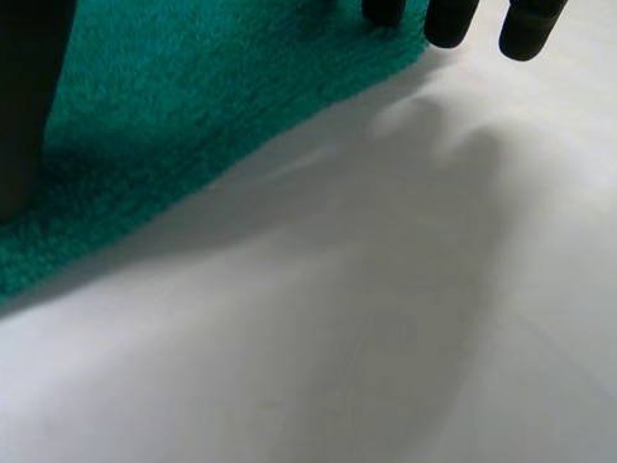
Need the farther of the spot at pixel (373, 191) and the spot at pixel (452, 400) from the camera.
spot at pixel (373, 191)
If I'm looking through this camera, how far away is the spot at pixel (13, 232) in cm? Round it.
11
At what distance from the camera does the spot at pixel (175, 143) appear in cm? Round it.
12
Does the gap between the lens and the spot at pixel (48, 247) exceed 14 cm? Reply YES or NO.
NO
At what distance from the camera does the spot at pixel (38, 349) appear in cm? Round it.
10
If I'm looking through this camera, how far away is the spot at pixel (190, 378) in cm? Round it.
10
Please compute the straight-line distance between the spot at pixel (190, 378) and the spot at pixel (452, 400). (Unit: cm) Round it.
5
